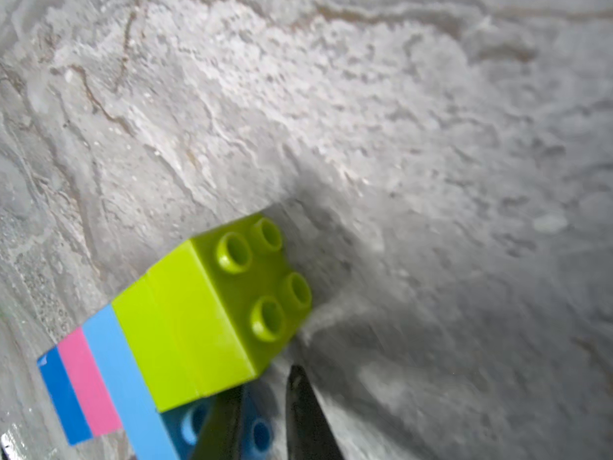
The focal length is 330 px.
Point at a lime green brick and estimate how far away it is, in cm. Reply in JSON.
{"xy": [230, 293], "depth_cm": 7.1}
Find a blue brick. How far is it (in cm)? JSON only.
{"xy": [65, 403], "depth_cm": 11.8}
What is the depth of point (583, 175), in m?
0.062
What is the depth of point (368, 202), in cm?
8.2
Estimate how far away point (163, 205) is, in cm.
11.8
